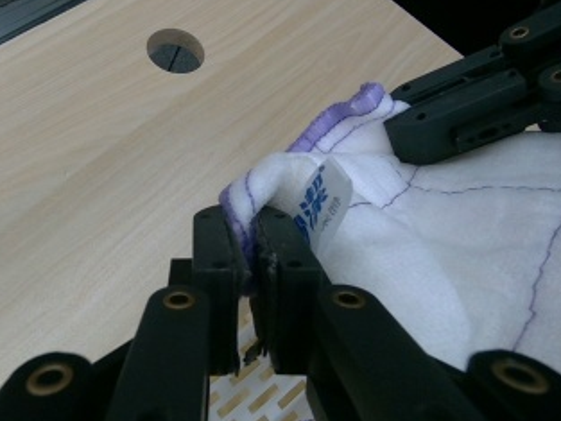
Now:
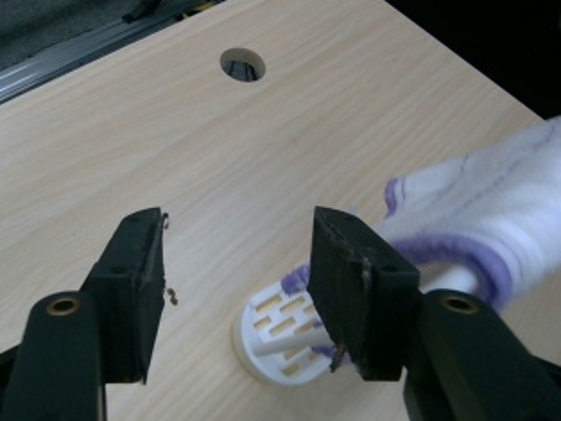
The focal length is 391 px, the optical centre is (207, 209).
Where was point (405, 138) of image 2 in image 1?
hidden
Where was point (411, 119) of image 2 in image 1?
hidden
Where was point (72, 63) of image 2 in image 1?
[1, 38]
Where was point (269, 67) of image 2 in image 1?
[209, 52]
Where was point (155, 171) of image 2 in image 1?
[65, 203]
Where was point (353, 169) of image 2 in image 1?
hidden
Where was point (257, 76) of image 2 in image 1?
[197, 62]
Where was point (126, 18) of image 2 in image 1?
out of view
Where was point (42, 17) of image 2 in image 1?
out of view
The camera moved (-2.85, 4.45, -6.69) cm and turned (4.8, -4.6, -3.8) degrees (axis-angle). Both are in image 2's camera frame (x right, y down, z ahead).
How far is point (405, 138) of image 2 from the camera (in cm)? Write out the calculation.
Match in image 1: hidden, so can't triangulate
Depth ≈ 39.7 cm
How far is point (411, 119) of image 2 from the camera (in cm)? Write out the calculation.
Match in image 1: hidden, so can't triangulate
Depth ≈ 41.2 cm
